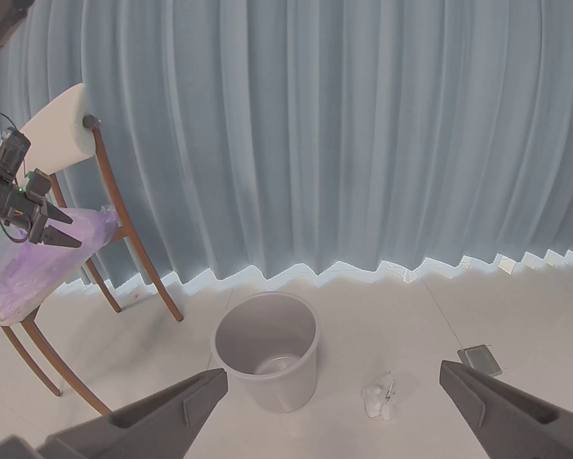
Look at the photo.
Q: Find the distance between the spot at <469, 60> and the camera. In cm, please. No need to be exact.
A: Estimated at 50 cm.
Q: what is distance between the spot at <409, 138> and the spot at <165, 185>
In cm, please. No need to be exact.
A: Roughly 84 cm in a straight line.
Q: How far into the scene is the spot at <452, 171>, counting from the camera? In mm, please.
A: The spot at <452, 171> sits about 683 mm away.
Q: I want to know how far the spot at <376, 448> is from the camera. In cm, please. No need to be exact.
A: Maybe 35 cm.
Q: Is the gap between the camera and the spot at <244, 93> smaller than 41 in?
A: Yes
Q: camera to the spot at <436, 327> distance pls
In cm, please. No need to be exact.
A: Depth: 59 cm.
